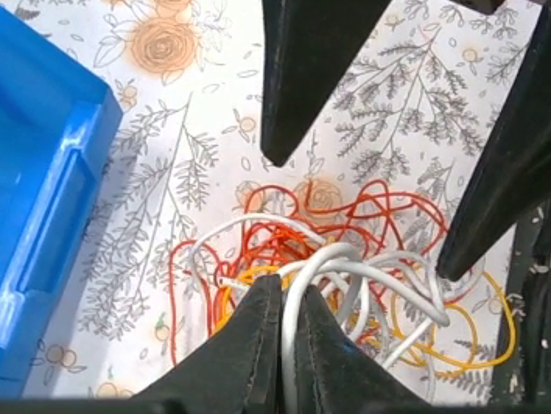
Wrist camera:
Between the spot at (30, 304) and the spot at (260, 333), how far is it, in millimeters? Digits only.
216
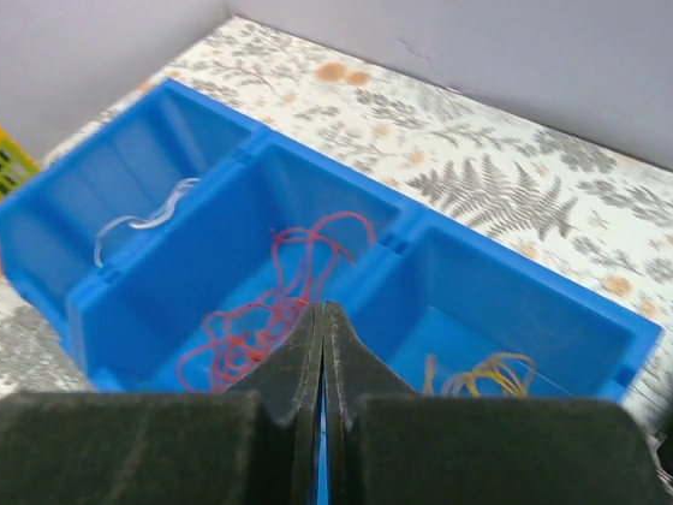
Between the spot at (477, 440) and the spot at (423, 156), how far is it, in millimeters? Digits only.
487
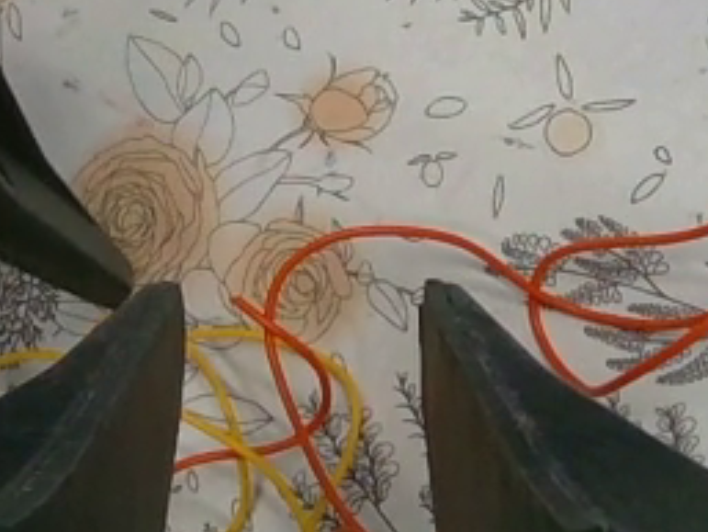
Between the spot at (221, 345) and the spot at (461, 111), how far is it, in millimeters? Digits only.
71
